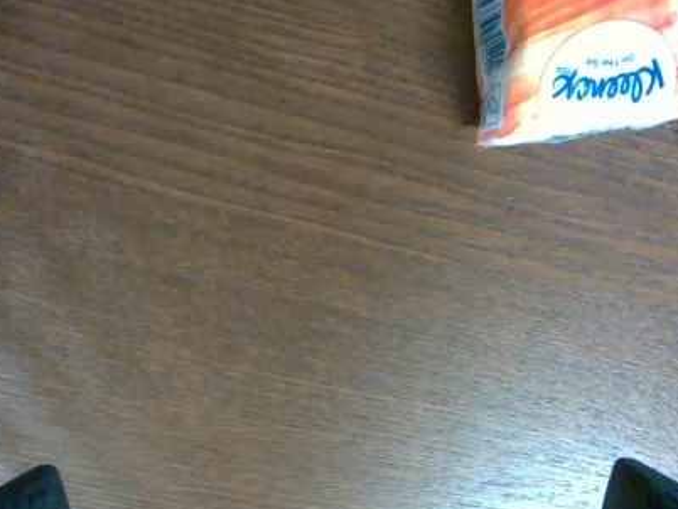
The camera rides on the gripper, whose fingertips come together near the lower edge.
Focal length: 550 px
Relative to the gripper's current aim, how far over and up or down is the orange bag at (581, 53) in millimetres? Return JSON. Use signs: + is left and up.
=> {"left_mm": -63, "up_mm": 68}
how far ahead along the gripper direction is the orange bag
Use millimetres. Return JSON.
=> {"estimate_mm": 83}
